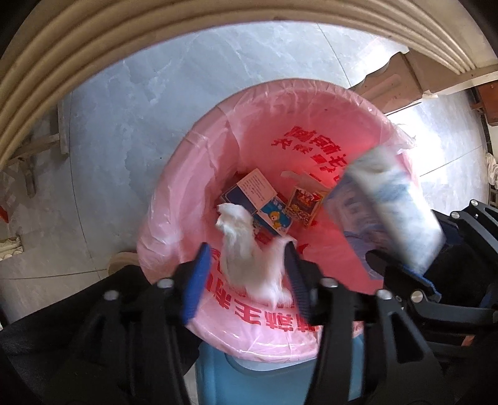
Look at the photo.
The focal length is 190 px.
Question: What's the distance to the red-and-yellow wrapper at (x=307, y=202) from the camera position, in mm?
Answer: 326mm.

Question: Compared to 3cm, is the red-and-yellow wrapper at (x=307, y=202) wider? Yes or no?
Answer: Yes.

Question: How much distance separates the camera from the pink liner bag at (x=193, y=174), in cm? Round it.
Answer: 13cm.

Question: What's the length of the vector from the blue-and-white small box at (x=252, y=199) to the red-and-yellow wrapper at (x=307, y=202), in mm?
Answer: 96mm.

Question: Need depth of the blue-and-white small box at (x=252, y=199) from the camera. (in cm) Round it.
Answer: 33cm.

